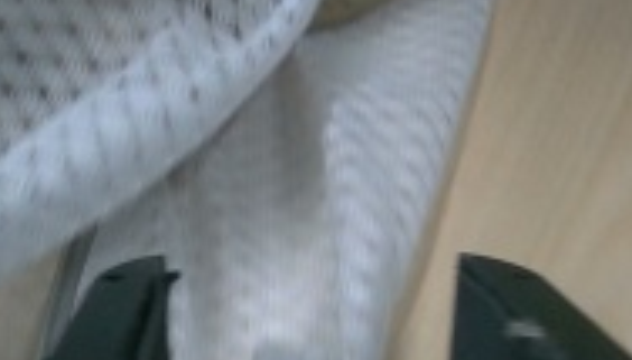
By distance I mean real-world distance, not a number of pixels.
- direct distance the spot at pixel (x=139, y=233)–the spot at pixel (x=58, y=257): 16 mm.
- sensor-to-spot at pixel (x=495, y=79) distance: 176 mm.
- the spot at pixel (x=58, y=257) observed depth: 132 mm.
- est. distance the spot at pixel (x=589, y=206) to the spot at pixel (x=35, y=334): 114 mm.
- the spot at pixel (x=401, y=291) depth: 128 mm.
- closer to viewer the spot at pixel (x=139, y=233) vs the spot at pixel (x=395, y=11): The spot at pixel (x=139, y=233).
